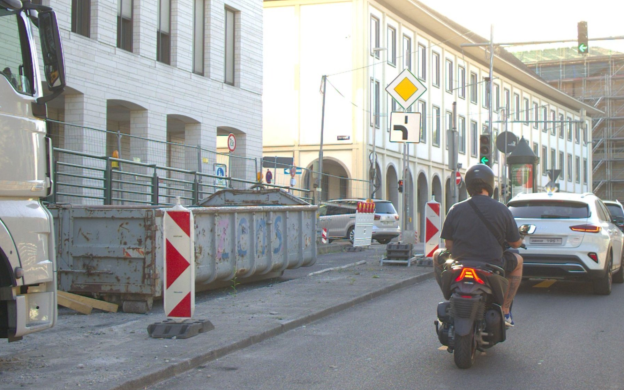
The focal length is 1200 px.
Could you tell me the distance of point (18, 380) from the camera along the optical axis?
28.6ft

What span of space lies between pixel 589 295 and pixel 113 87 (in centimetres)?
1736

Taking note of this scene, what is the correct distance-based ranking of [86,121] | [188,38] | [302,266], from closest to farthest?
[302,266]
[86,121]
[188,38]

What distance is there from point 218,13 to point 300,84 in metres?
16.6

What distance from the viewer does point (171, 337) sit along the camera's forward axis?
36.5 feet

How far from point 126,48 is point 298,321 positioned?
813 inches

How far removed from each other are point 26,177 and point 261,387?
2.38 metres

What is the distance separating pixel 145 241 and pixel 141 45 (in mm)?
19659

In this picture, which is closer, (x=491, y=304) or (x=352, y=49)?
(x=491, y=304)

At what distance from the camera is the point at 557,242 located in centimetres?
1663

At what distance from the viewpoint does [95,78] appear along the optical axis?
30424 millimetres

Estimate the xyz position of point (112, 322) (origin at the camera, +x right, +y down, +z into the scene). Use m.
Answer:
(-2.31, 1.47, 13.87)

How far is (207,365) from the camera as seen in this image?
32.3 ft

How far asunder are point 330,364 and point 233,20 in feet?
97.0

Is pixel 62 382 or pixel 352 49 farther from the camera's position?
pixel 352 49

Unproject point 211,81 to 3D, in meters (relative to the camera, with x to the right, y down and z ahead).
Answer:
(-3.14, -3.51, 37.18)

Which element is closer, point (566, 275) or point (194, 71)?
point (566, 275)

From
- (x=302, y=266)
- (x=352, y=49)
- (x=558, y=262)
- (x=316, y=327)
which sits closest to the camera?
(x=316, y=327)

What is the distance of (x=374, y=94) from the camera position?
53.1m

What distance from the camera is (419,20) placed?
59.7 m

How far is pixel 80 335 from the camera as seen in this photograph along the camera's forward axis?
1270 cm

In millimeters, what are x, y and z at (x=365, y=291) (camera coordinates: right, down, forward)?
(731, 1310, 16359)

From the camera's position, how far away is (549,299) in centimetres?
1663
